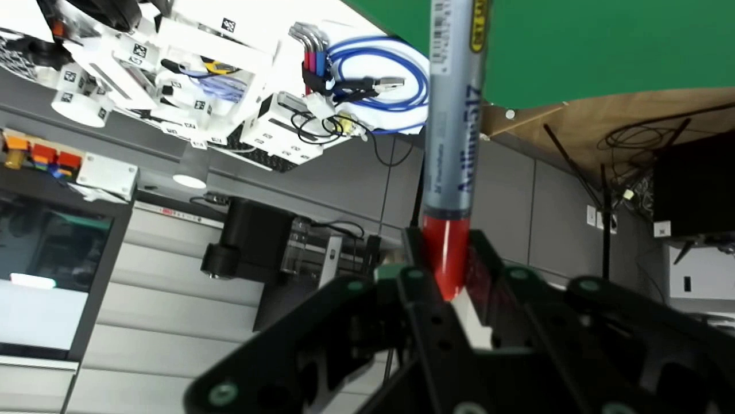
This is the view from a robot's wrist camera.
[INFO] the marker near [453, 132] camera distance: 14 centimetres
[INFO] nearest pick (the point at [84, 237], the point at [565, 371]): The point at [565, 371]
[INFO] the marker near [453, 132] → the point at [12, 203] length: 202 centimetres
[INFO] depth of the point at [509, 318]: 12 centimetres
